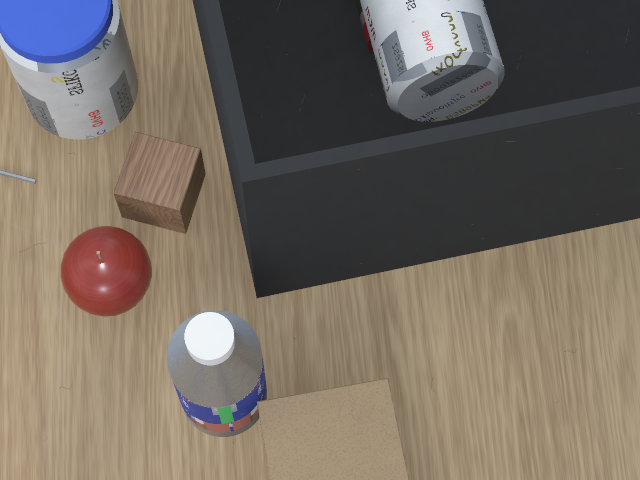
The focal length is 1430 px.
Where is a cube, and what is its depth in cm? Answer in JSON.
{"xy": [160, 182], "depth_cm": 100.5}
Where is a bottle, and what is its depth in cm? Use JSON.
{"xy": [217, 372], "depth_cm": 88.0}
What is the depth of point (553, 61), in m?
1.090
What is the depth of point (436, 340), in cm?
101.8
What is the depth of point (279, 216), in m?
0.885
